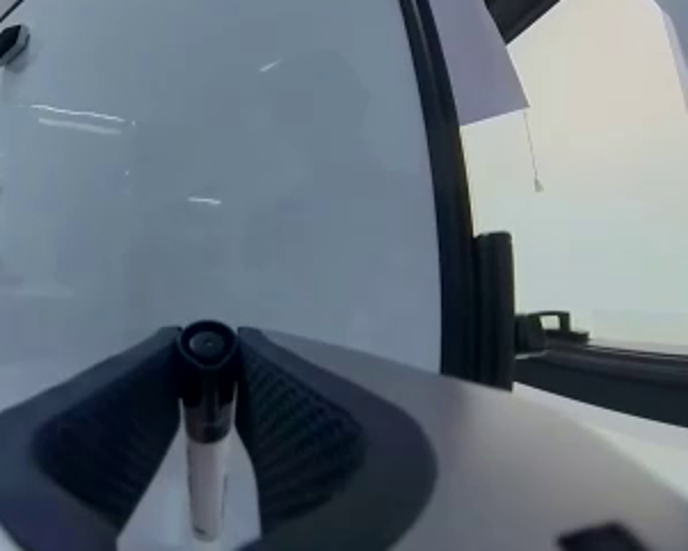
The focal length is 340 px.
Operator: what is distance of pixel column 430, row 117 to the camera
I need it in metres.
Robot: Depth: 0.216 metres.
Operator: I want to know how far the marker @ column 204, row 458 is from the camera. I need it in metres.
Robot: About 0.125 metres.
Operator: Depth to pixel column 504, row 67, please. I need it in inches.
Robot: It's roughly 8.5 inches from the lens.
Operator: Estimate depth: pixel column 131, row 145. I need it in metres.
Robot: Looks like 0.287 metres.
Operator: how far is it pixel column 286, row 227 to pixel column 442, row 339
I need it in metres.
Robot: Looks like 0.124 metres.
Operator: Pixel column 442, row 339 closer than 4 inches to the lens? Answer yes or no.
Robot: No.
